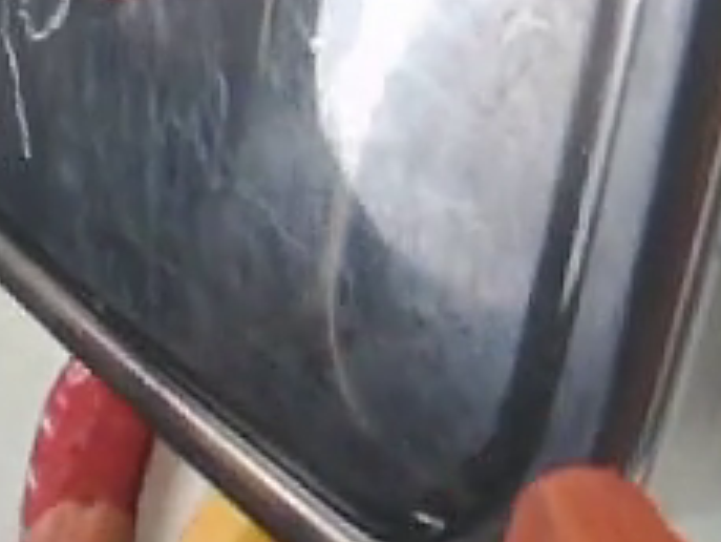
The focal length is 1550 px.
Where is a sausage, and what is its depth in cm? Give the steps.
Pixel: (73, 439)
Opposite edges: (33, 441), (142, 471)
Span in pixels = √((142 - 33)² + (471 - 441)²) = 113 px
Actual span ≈ 3.0 cm
Depth = focal length · actual span / span in pixels = 1550 · 3.0 / 113 = 41.2 cm
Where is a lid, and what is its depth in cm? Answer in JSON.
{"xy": [366, 36], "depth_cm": 19.5}
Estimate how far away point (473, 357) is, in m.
0.176
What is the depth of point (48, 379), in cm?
47.9
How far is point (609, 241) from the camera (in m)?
0.162
